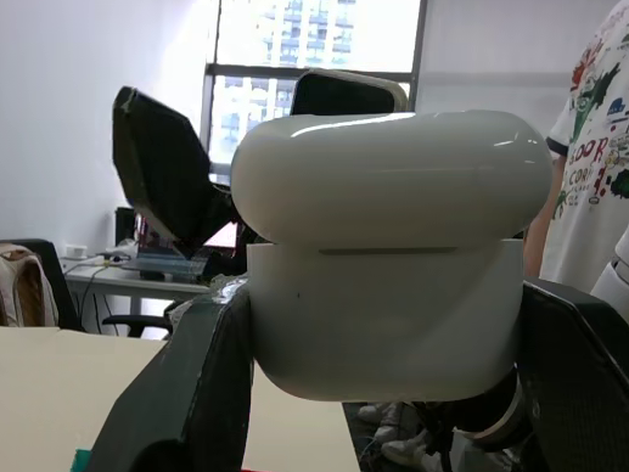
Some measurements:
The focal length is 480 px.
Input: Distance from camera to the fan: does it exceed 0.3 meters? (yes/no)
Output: I can't answer that: there isn't a fan in the photo.
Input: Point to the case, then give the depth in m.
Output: (389,258), 0.085 meters
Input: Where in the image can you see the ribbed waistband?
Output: I don't see any ribbed waistband in this image.
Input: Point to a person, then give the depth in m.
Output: (622,123), 0.587 meters
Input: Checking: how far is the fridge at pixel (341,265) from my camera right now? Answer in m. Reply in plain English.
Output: No fridge in view, so I can't say.
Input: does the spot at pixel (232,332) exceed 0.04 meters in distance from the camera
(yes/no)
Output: yes
